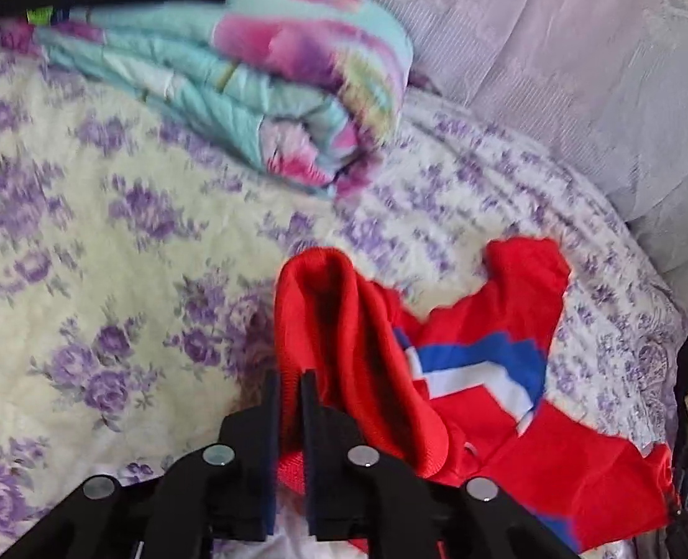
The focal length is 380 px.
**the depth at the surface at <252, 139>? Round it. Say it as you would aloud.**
twenty-seven centimetres

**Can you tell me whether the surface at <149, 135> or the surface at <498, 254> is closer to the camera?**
the surface at <149, 135>

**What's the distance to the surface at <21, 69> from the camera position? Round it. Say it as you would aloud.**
twenty centimetres

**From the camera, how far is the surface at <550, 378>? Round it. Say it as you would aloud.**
thirty-nine centimetres

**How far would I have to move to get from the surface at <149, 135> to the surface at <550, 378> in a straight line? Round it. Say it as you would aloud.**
forty-seven centimetres

